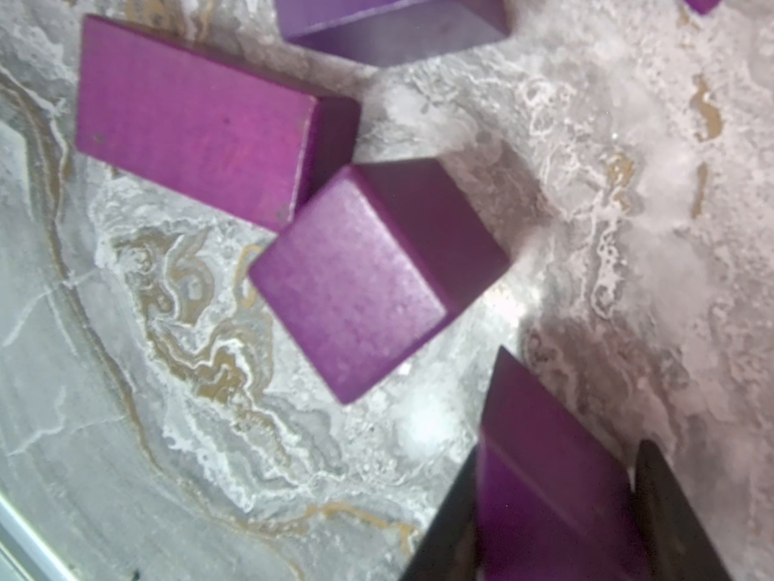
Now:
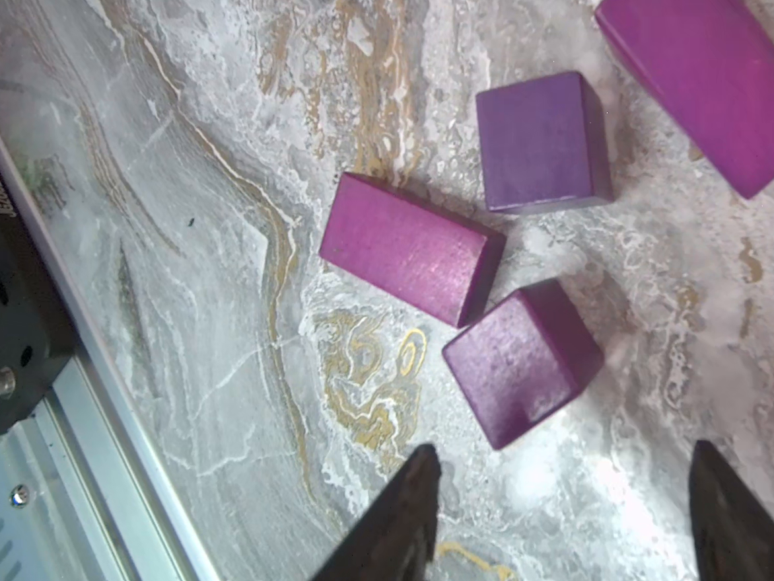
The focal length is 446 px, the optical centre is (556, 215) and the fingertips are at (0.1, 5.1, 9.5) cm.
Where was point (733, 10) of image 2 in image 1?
out of view
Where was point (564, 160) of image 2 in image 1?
out of view
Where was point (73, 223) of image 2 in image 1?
out of view
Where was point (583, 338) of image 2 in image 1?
[476, 237]
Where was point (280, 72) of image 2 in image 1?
out of view
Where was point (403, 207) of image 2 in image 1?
[184, 63]
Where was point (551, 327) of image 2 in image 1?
[404, 220]
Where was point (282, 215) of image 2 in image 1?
[36, 99]
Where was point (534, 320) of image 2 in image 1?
[378, 212]
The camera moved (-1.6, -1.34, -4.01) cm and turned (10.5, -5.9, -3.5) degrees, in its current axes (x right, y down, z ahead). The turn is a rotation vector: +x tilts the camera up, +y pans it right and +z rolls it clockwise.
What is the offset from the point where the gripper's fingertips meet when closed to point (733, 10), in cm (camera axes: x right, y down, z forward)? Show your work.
Same point in image 1: out of view, so can't triangulate
Estimated depth ≈ 11.2 cm
Right of the camera ≈ 4.4 cm
Down from the camera ≈ -4.8 cm
From the fingertips = (right, down, depth) - fingertips = (4.4, -4.8, 11.2) - (0.1, 5.1, 9.5) = (4.3, -9.9, 1.7) cm
Between the fingers? no
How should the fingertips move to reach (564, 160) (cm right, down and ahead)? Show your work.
Same point in image 1: out of view, so can't triangulate
Estimated depth ≈ 11.2 cm
Right of the camera = (x - centre x) * depth / focal length = (564 - 556) * 11.2 / 446 = 0.2 cm
Down from the camera = (y - centre y) * depth / focal length = (160 - 215) * 11.2 / 446 = -1.4 cm
From the fingertips = (right, down, depth) - fingertips = (0.2, -1.4, 11.2) - (0.1, 5.1, 9.5) = (0.1, -6.5, 1.7) cm
Between the fingers? no
